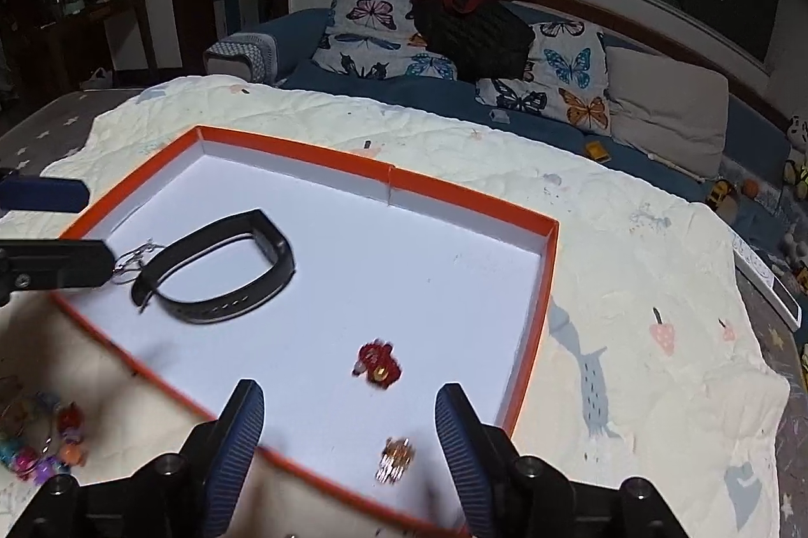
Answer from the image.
Scanning the image column by column from right to left, which do you reach first, the black wristband or the red knotted ornament?
the red knotted ornament
To touch the black wristband and then the red knotted ornament, should the gripper travel to the right or left?
right
Moving your eyes downward from the top of the picture, which do you hit first: the black wristband or the red knotted ornament?
the black wristband
